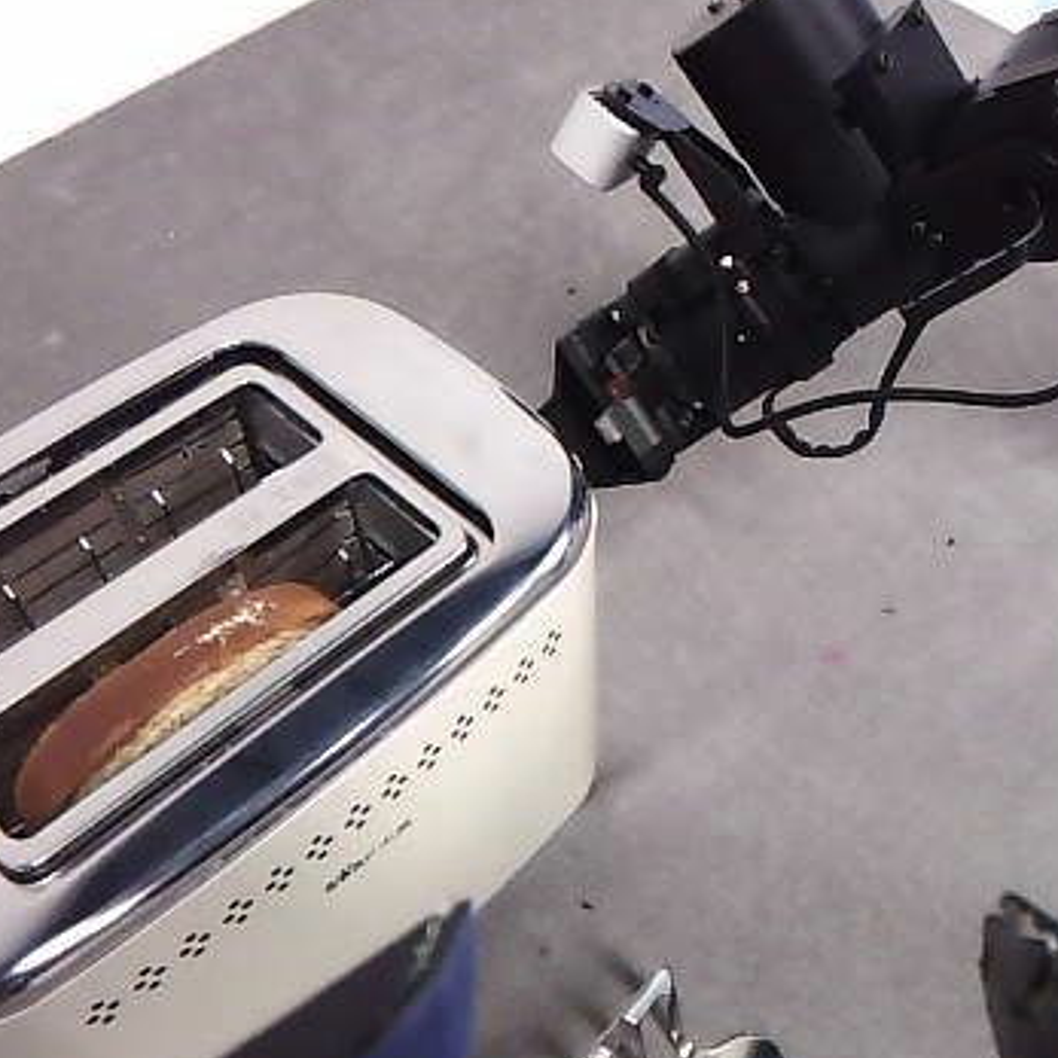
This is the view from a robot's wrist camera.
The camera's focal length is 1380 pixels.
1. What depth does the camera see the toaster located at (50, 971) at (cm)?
Approx. 33.5 centimeters
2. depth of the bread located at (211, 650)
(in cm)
Approx. 39.0 centimeters
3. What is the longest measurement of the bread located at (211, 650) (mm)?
Approx. 96 millimeters
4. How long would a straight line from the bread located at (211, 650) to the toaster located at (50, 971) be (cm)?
Approx. 9.7 centimeters
